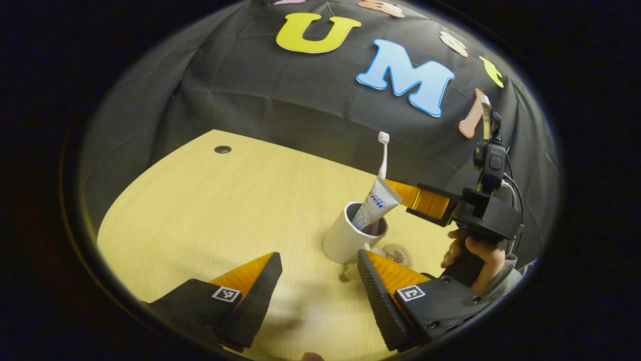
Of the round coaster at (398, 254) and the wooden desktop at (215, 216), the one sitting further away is the round coaster.
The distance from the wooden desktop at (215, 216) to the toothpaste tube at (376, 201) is 36.8 cm.
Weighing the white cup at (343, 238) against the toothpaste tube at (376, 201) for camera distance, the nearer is the toothpaste tube.
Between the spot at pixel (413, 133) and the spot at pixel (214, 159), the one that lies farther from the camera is the spot at pixel (413, 133).
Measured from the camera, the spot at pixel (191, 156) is 46.5 cm away.
